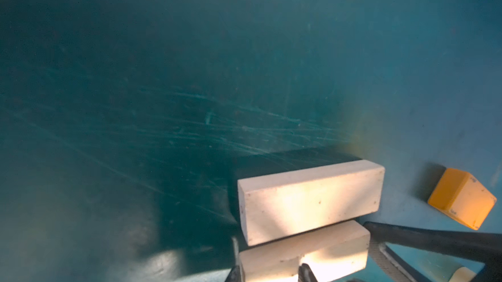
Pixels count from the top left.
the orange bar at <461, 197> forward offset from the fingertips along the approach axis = 4.6 centimeters
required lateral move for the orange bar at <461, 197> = right
